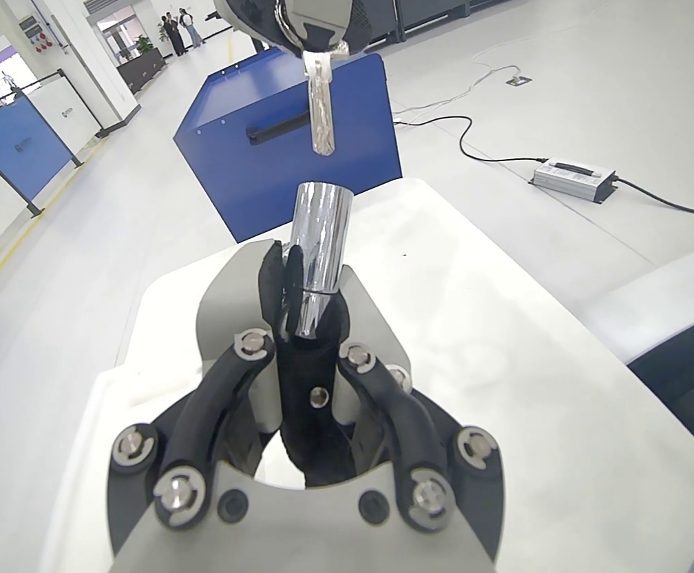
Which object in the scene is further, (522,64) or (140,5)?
(140,5)

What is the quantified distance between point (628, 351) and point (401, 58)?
3593 millimetres

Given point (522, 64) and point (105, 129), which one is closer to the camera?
point (522, 64)

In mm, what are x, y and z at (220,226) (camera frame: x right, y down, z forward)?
(-767, -367, 1930)

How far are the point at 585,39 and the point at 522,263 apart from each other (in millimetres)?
2391

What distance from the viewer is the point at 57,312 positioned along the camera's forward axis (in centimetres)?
178.0

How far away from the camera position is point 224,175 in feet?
2.073

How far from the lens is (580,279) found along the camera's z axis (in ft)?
3.654

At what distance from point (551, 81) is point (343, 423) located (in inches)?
106.82

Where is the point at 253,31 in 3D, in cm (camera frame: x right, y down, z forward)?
(-3.2, -9.0, 10.8)

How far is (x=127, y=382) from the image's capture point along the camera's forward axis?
425mm

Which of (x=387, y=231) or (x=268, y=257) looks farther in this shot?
(x=387, y=231)

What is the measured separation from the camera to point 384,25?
139.53 inches

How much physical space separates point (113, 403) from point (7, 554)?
3.853 feet

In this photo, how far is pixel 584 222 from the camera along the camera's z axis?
4.170ft

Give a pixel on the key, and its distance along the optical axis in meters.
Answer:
(321,111), 0.118 meters

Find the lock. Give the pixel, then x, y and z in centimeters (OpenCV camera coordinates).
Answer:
(321,228), at (-0.8, -1.8, 10.4)

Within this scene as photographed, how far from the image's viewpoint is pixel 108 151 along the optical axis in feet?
14.313

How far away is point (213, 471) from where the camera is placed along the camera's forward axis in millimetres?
64
